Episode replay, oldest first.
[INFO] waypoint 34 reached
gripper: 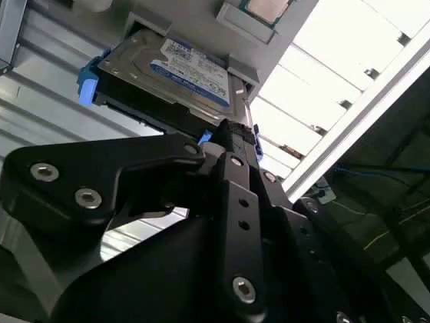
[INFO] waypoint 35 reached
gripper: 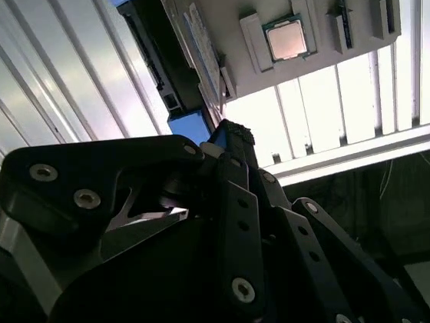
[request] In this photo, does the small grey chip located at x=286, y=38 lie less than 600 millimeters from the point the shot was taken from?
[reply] Yep
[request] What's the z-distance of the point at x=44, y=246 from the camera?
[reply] Around 69 millimeters
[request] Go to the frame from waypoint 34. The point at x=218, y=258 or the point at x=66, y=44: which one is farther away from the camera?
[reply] The point at x=66, y=44
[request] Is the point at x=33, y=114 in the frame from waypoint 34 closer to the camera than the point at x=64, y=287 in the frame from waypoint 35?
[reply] Nope
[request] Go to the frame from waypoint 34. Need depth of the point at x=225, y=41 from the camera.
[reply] Around 290 millimeters
